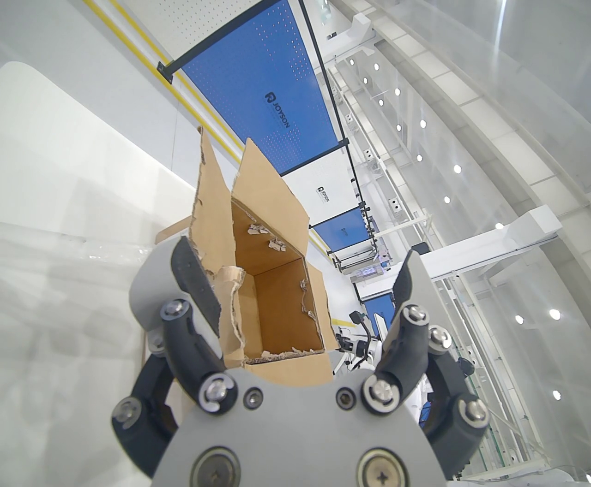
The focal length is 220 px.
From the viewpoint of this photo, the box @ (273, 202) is 1.5 ft away.
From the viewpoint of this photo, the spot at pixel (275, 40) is 5.3 ft away.
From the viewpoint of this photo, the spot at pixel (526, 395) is 20.0 ft away.
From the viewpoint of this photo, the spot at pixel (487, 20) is 17.2 ft away.
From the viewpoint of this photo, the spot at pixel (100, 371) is 0.8 ft away.
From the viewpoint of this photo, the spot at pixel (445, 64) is 23.3 ft away.
